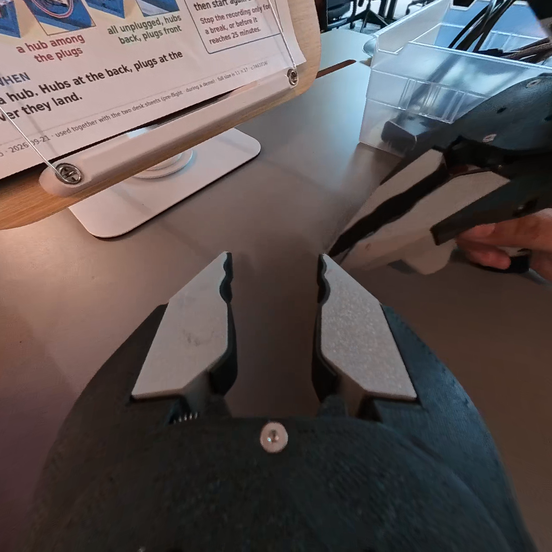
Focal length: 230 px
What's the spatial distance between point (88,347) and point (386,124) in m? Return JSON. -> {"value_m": 0.368}
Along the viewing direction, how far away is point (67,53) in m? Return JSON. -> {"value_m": 0.132}
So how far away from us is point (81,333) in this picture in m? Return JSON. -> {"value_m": 0.179}
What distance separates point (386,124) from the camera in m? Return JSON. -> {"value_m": 0.271}
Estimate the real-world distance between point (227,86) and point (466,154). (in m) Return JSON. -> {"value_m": 0.179}
